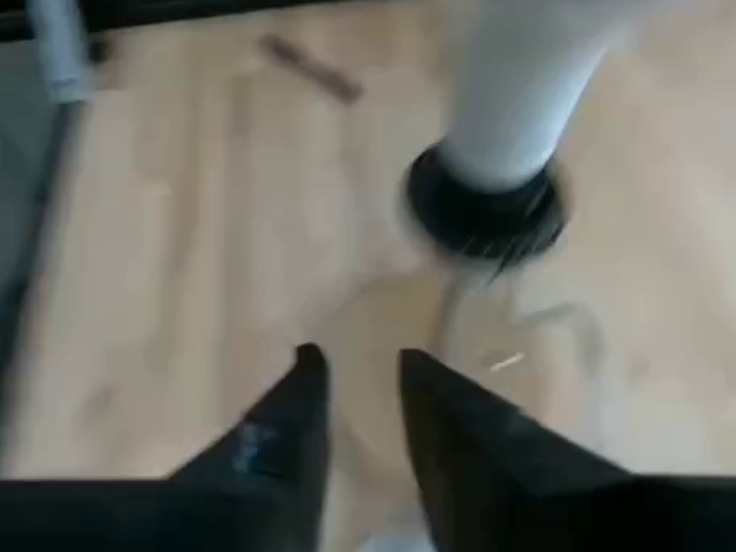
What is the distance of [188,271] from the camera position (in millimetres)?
395

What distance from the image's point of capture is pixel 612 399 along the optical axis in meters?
0.348

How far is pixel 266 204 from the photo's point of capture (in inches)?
16.77

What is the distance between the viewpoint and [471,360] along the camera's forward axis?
36.1cm

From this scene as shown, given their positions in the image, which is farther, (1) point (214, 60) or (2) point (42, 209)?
(1) point (214, 60)

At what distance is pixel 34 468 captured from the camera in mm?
322

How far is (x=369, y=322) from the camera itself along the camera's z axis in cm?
37.5

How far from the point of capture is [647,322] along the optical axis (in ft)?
1.228

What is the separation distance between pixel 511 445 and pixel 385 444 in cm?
27.9

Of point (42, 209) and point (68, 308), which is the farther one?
point (42, 209)

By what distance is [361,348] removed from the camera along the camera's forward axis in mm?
365

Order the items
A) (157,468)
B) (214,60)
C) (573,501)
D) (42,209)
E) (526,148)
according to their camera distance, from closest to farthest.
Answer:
(573,501) → (526,148) → (157,468) → (42,209) → (214,60)

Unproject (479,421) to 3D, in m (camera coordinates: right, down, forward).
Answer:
(0.015, 0.020, 0.074)

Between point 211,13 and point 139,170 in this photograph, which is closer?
point 139,170

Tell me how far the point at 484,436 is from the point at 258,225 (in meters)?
0.366

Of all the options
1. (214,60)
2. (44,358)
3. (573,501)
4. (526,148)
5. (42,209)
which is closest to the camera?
(573,501)

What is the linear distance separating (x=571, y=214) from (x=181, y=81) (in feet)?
1.233

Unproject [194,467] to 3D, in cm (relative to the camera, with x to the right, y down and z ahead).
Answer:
(-2.0, 2.2, 5.9)

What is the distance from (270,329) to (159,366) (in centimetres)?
8.3

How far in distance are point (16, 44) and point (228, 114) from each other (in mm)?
278

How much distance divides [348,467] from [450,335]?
0.113 metres

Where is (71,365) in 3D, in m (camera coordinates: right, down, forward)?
(-0.213, 0.064, 0.357)

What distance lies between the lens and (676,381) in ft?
1.164
